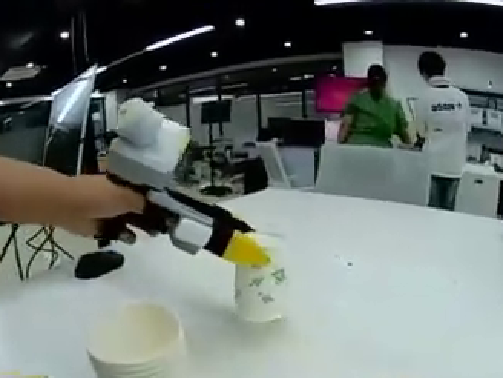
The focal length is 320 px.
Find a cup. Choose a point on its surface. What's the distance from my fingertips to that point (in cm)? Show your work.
Where the fingertips would meet: pixel (244, 362), depth ≈ 12.8 cm
Cup: pixel (258, 286), depth ≈ 35.2 cm
Forward = object depth − fingertip depth = 35.2 − 12.8 = 22.4 cm
Right of the fingertips ≈ 3.4 cm
Down from the fingertips ≈ 0.7 cm
Straight-line distance = √(forward² + right² + down²) = √(22.4² + 3.4² + 0.7²) = 22.7 cm
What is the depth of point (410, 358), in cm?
30.5
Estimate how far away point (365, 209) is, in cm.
94.0
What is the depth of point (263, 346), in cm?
36.7
